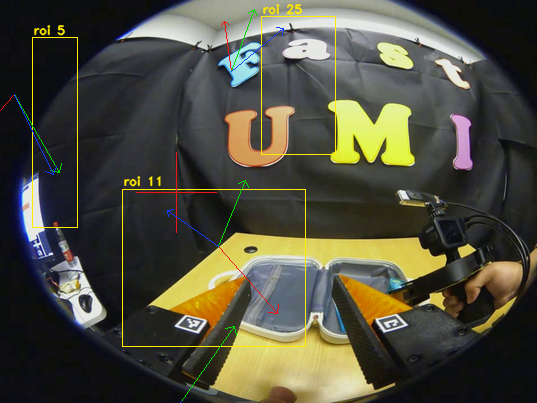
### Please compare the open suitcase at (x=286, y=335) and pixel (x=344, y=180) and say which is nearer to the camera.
the open suitcase at (x=286, y=335)

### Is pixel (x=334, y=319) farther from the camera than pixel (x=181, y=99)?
nope

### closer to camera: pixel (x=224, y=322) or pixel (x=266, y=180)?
pixel (x=224, y=322)

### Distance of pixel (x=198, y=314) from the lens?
82 mm

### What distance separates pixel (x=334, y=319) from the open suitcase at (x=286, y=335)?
103 mm

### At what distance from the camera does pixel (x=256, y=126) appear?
697 mm

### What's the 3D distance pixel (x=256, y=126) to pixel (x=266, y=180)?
266 mm

